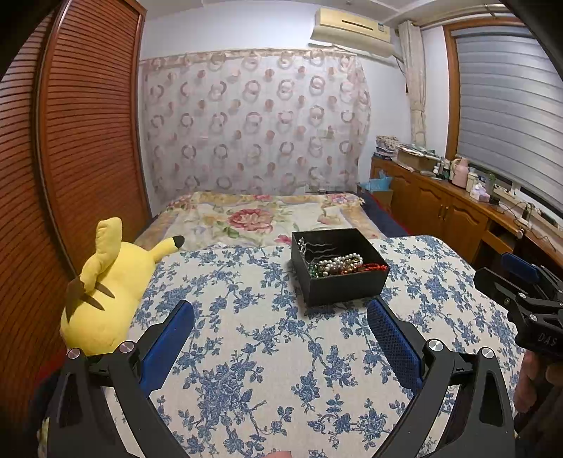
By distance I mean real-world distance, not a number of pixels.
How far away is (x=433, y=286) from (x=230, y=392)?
376mm

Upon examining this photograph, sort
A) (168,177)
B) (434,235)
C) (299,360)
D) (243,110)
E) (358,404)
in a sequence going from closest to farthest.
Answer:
(358,404) < (299,360) < (434,235) < (243,110) < (168,177)

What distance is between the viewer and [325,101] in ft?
5.870

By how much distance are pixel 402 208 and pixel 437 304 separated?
170.2 centimetres

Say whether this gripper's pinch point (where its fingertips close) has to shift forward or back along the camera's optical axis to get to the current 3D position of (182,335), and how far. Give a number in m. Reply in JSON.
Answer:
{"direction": "back", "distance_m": 0.040}

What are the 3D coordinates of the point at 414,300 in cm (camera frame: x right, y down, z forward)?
(22.2, 10.1, 30.3)

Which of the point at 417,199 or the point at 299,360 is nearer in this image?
the point at 299,360

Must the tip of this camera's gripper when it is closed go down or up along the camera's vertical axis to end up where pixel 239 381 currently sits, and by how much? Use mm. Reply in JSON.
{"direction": "down", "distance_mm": 124}

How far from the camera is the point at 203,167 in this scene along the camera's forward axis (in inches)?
77.32

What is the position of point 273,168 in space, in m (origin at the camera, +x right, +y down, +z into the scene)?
(-0.074, -0.715, 2.083)

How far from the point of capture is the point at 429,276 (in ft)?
1.153

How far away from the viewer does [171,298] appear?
1.017 feet

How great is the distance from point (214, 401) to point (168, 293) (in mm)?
201

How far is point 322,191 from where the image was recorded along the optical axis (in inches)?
88.72

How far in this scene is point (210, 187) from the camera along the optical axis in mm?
2077

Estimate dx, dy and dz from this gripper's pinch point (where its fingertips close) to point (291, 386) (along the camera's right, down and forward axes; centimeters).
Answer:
(1.2, 12.7, 7.0)

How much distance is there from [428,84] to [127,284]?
106.63 inches

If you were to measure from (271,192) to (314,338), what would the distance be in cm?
204.7

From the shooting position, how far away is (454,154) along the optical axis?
1.402 meters

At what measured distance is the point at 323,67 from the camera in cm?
160.1

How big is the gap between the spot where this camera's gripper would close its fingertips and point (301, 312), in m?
0.183

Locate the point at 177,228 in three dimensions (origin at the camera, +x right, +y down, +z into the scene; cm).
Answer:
(-53.0, -5.6, 101.4)

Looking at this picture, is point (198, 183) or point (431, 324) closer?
point (431, 324)

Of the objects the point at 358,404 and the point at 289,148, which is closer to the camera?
the point at 358,404

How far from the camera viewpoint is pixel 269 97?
1.726 meters

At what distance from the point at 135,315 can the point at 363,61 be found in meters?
2.623

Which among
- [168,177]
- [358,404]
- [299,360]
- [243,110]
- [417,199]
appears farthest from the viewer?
[168,177]
